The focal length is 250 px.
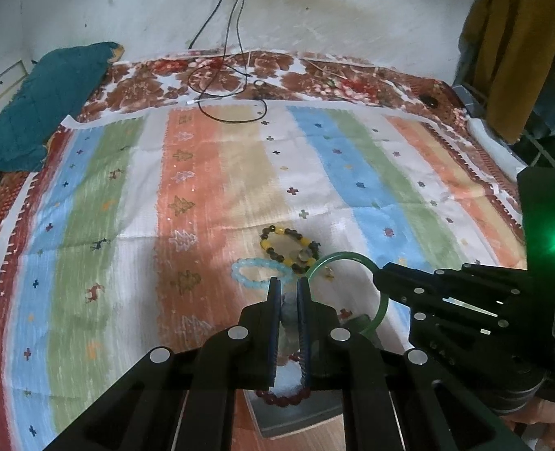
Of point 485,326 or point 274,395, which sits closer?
point 485,326

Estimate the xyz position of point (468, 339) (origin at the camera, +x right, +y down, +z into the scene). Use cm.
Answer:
(9.0, 5.4, 8.4)

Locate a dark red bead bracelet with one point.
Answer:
[283,401]

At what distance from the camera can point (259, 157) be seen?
1.548 ft

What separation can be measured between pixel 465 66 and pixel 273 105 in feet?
3.743

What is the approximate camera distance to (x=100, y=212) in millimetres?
339

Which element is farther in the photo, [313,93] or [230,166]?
[313,93]

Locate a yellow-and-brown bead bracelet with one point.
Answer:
(287,248)

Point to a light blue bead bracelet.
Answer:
(257, 272)

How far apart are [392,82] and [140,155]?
3.214ft

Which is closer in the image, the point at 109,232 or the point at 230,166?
the point at 109,232

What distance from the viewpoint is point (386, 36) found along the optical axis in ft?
2.553

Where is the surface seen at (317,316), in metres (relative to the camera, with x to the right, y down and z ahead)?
(0.015, 0.035, 0.090)

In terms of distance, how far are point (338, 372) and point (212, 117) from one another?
0.588 m

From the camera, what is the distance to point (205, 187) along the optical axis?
1.326ft

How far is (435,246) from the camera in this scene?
39.1cm

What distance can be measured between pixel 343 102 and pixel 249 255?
0.633m

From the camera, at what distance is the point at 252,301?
0.296 meters

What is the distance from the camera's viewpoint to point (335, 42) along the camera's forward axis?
31.40 inches

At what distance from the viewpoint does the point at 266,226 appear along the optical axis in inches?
14.59
